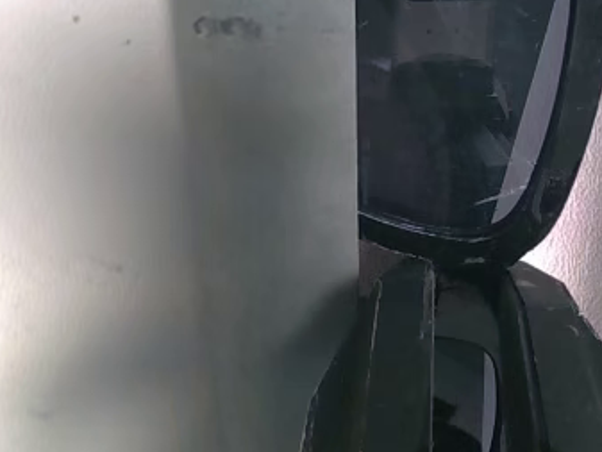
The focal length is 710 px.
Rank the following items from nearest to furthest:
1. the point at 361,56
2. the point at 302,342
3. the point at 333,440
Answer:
the point at 333,440 → the point at 361,56 → the point at 302,342

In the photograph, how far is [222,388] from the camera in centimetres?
13.7

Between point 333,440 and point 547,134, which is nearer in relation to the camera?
point 333,440

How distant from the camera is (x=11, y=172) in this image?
0.112 metres

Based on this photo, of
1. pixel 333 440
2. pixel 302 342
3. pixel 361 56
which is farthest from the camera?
pixel 302 342

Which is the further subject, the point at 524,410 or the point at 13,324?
the point at 13,324

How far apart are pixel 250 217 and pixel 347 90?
0.029 m

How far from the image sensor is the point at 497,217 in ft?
0.370

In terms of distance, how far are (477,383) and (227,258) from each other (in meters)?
0.050

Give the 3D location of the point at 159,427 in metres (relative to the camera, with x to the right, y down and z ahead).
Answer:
(-0.026, 0.038, 0.138)

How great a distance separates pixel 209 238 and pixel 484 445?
65 mm

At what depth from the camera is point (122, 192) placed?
11.9 centimetres

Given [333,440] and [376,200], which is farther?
[376,200]

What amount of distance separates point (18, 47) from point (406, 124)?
5.7 cm

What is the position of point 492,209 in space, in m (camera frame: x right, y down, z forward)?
(0.031, -0.003, 0.113)

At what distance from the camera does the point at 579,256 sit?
0.160 meters

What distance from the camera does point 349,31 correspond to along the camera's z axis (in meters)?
0.100

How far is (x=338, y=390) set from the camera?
0.301 feet

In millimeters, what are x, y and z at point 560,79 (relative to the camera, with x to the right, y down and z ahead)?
(39, -22, 103)

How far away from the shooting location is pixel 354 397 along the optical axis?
8.8cm

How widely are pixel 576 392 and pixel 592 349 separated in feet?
0.033

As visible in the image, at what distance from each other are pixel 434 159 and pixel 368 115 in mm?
13

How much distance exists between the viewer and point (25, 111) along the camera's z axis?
0.360 ft
